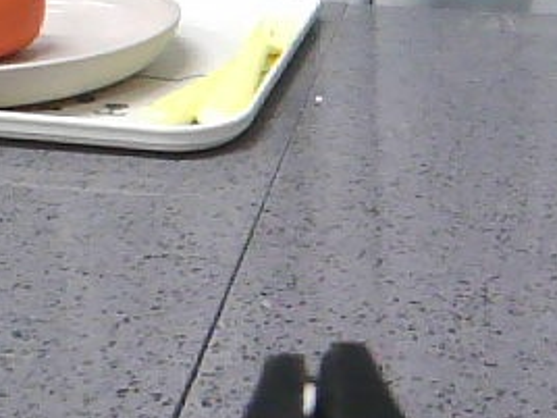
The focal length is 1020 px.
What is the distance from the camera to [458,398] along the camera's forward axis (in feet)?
0.936

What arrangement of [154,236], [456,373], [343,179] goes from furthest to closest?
1. [343,179]
2. [154,236]
3. [456,373]

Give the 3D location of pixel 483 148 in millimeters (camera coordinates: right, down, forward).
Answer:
(92, -27, 456)

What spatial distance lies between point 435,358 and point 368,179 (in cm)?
13.1

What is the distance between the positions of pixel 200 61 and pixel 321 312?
0.267 m

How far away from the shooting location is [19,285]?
337 millimetres

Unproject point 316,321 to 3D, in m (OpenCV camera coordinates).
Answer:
(0.012, 0.035, 0.319)

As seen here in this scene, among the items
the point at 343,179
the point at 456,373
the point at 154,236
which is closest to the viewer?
the point at 456,373

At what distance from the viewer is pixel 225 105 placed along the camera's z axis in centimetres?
46.8

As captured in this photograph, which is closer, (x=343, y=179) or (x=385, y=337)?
(x=385, y=337)

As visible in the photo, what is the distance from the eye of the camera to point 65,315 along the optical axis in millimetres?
321

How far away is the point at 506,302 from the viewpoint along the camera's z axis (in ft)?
1.091

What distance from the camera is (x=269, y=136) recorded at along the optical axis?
467 millimetres

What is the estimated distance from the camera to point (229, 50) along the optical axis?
1.899 ft

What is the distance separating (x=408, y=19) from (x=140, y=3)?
0.178 meters

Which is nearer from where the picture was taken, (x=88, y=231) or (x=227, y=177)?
(x=88, y=231)

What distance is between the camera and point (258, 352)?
0.993 feet

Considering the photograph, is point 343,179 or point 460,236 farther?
point 343,179

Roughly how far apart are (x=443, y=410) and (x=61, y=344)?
112mm

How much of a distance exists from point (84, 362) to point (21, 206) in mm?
115

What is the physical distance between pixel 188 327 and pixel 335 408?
0.219 m

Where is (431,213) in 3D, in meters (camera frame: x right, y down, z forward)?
(0.059, 0.002, 0.392)

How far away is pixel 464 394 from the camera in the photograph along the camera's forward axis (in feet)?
0.939
